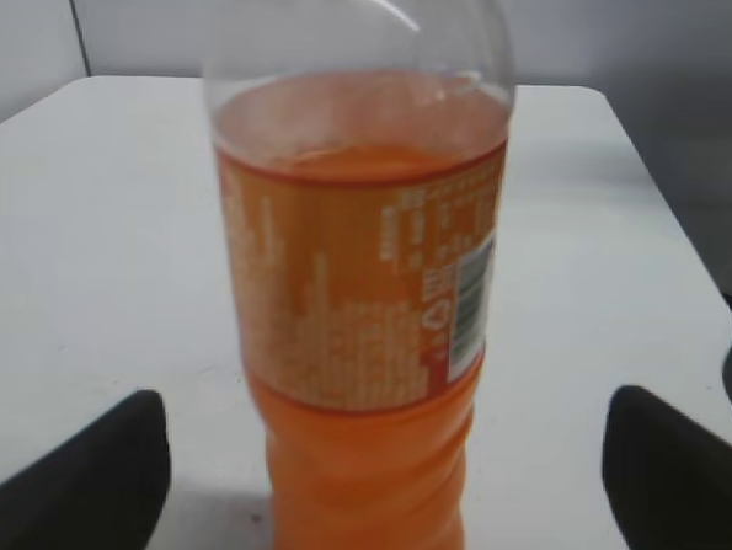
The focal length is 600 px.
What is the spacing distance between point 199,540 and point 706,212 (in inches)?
27.30

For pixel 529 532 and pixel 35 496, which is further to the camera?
pixel 529 532

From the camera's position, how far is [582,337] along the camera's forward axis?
323 mm

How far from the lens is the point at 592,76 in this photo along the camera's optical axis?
0.65 meters

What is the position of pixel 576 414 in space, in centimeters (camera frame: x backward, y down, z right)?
(-28.0, 6.4, 9.6)

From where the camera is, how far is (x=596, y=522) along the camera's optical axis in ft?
0.78

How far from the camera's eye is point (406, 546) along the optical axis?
6.72 inches

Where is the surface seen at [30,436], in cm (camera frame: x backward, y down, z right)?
(-27.6, 7.1, -14.9)

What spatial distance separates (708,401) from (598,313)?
7.2 cm

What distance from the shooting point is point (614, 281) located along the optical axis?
362mm

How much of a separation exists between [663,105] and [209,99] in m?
0.48

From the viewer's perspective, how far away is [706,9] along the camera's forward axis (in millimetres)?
592

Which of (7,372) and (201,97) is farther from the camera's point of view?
(201,97)

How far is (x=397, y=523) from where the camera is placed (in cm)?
16.4

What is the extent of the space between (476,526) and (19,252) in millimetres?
332

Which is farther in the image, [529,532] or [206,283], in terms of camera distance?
[206,283]

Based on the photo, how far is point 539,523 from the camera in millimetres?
237

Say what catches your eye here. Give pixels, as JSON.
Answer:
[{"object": "bottle", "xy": [361, 335]}]
